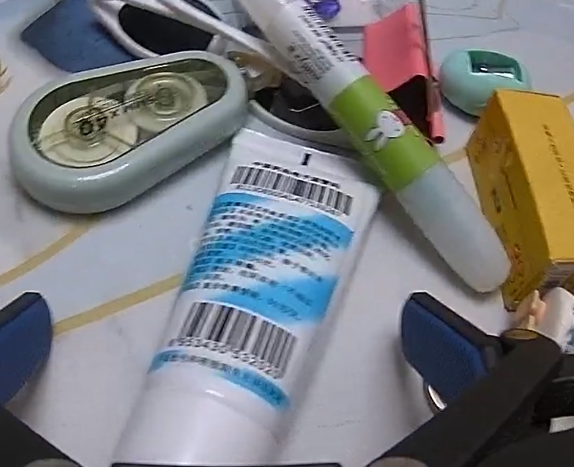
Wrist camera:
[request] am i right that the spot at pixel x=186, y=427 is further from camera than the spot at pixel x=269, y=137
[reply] nope
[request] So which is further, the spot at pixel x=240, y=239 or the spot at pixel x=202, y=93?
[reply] the spot at pixel x=202, y=93
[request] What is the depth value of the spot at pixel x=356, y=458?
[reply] 15.0 cm
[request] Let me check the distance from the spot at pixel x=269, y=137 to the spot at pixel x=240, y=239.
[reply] 6.2 cm
